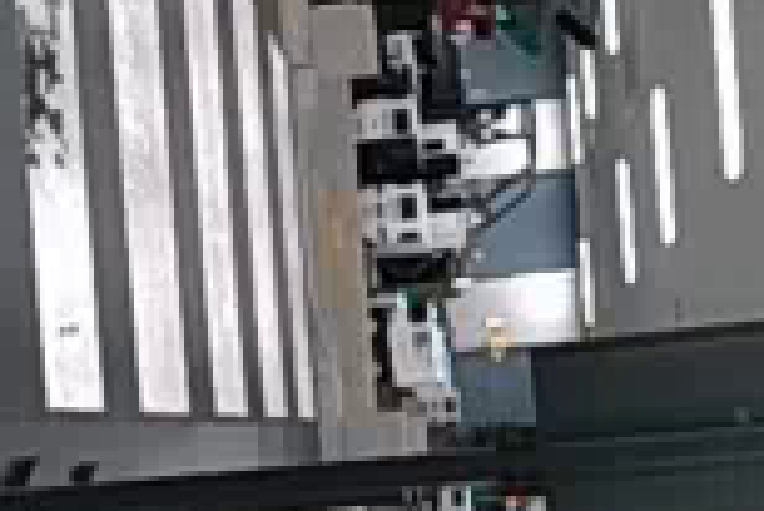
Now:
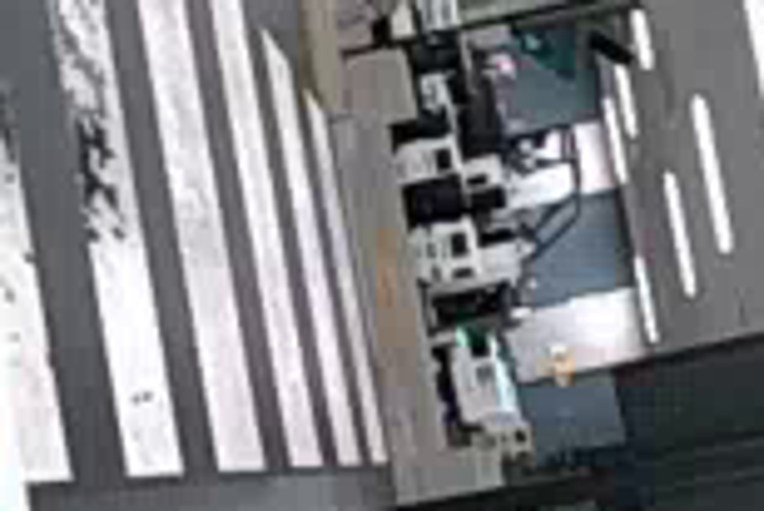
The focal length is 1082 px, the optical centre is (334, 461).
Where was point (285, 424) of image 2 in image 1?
[214, 370]
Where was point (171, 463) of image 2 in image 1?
[92, 399]
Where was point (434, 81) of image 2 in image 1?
[400, 41]
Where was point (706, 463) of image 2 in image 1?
[609, 453]
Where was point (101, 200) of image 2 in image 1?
[44, 125]
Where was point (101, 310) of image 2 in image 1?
[34, 236]
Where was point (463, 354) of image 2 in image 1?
[401, 318]
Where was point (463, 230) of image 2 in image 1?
[414, 194]
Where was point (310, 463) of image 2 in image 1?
[235, 412]
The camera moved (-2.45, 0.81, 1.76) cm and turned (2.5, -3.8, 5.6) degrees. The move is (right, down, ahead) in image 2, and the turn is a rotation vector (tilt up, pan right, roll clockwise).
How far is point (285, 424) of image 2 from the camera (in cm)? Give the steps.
Match in image 1: (214, 370)
Lens distortion: small
Corrected for the turn = (214, 370) rotated by (-2.5, 3.8, -5.6) degrees = (280, 426)
Disparity in x = 280 - 285 = -5 px, too small to triangulate
Estimated depth ≈ 435.8 cm
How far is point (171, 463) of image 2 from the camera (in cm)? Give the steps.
Match in image 1: (92, 399)
Lens distortion: small
Corrected for the turn = (92, 399) rotated by (-2.5, 3.8, -5.6) degrees = (164, 467)
Disparity in x = 164 - 171 = -7 px, too small to triangulate
Estimated depth ≈ 305.2 cm
